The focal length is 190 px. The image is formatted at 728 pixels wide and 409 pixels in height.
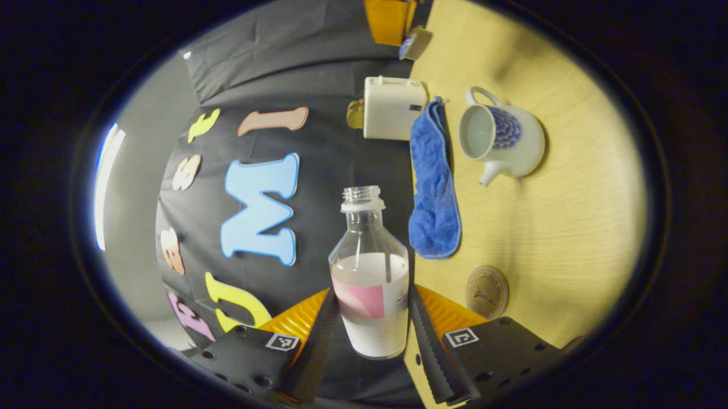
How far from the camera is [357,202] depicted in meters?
0.121

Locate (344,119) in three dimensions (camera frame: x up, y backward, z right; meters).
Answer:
(0.341, -0.590, -0.069)

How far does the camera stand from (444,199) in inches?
13.10

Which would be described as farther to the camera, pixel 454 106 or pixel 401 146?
pixel 401 146

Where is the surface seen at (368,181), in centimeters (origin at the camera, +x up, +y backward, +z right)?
(7.7, -53.5, 1.3)

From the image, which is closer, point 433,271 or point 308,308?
point 308,308

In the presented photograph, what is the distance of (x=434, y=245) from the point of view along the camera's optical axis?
320mm

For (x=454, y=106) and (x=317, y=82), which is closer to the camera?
(x=454, y=106)

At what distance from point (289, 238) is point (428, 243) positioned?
37.7 cm

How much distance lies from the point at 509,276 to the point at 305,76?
1.071 m

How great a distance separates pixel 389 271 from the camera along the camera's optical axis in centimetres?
11.3

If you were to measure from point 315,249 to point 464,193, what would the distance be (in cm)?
40.7

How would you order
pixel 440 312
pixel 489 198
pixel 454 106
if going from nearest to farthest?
pixel 440 312 → pixel 489 198 → pixel 454 106

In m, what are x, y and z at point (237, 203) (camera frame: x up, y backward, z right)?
(0.007, -0.527, -0.434)

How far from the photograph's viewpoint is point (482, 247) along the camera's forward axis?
0.220 meters

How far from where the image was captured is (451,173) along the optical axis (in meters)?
0.323

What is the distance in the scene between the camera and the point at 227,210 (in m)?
0.523

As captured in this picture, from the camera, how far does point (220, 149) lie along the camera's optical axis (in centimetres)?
59.2

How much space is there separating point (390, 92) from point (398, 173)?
0.885 ft

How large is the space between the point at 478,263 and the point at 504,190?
0.126m

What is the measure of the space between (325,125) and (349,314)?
2.092 ft

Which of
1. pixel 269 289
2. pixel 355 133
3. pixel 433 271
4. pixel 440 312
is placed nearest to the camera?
pixel 440 312

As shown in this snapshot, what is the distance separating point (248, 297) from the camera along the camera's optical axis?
0.451 m
